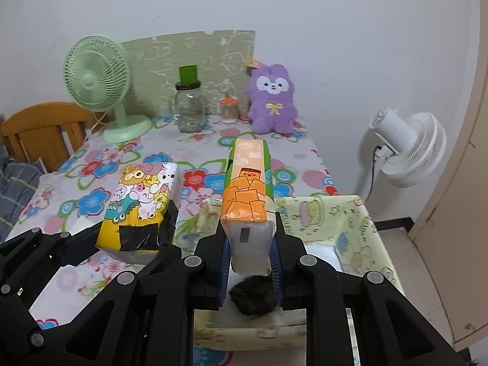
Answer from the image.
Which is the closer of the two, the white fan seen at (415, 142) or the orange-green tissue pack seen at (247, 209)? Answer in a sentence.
Comparing how far the white fan seen at (415, 142) and the orange-green tissue pack seen at (247, 209) are from the camera, the nearer is the orange-green tissue pack.

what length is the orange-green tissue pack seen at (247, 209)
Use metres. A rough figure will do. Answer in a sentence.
From one end to the other, the orange-green tissue pack seen at (247, 209) is roughly 0.08 m.

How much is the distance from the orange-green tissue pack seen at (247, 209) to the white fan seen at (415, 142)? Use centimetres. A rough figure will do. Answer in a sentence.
The orange-green tissue pack seen at (247, 209) and the white fan seen at (415, 142) are 72 cm apart.

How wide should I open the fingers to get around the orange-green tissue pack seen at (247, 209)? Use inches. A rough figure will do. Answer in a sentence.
The span of the orange-green tissue pack seen at (247, 209) from edge to edge is 1 in.

